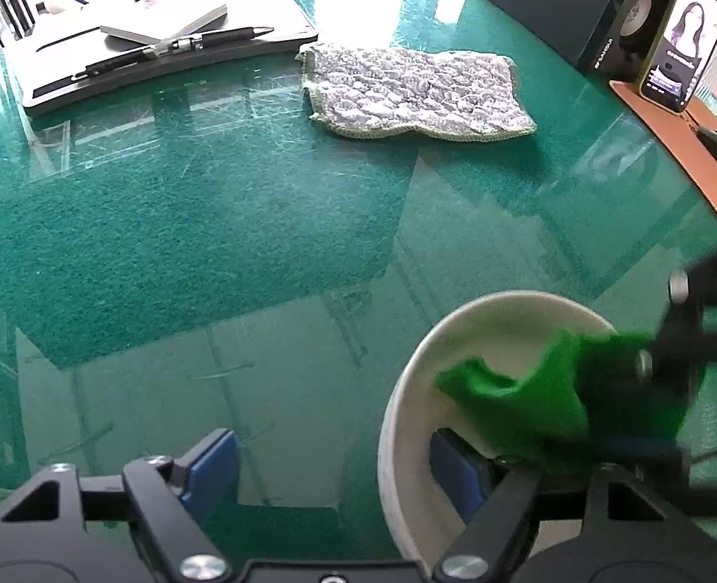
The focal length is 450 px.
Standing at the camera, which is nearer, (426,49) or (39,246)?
(39,246)

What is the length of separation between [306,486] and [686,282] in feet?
0.485

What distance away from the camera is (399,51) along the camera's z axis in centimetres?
30.6

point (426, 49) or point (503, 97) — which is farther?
point (426, 49)

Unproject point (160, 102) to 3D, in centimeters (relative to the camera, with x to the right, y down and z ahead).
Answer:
(-12.8, -12.7, 25.5)

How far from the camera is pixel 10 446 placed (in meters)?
0.141

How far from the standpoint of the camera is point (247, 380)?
0.577ft

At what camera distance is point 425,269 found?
21.8 cm

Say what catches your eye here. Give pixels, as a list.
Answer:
- white bowl (454, 350)

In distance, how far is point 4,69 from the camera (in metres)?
0.268

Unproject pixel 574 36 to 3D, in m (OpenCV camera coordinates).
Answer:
(0.225, -0.269, 0.370)

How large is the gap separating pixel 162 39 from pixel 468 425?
31.4cm

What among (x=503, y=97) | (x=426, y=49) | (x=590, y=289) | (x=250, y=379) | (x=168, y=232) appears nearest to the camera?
(x=250, y=379)

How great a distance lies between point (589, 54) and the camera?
0.367 m

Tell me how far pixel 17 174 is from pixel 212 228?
0.147 meters

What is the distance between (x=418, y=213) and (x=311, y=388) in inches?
4.45

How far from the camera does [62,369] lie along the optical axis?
0.163 metres

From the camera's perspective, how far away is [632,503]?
0.071 meters
